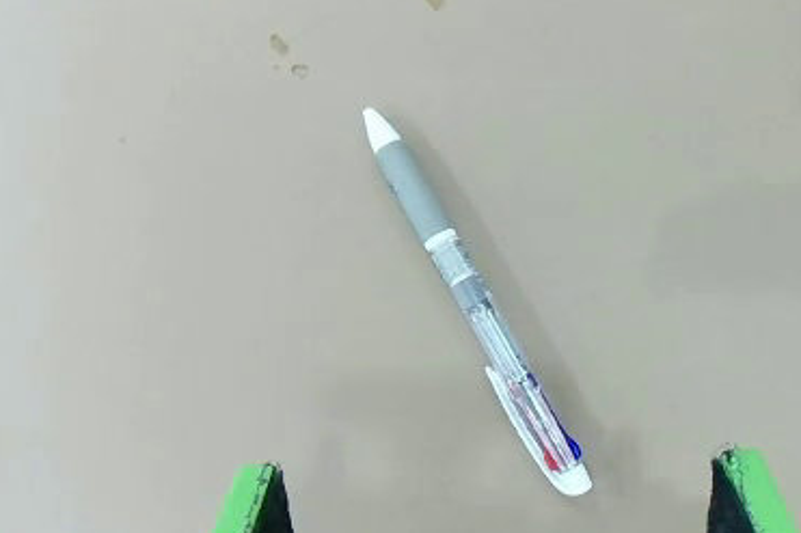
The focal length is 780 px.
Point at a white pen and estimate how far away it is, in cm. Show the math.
Position in the image: (471, 301)
Opposite edges: (362, 115), (580, 496)
Span in pixels = sqrt((580 - 362)**2 + (496 - 115)**2) = 439 px
True span ~ 14.1 cm
Distance = focal length * true span / span in pixels = 780 * 14.1 / 439 = 25.1 cm
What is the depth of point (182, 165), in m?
0.27
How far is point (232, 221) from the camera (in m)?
0.27
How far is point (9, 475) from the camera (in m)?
0.27
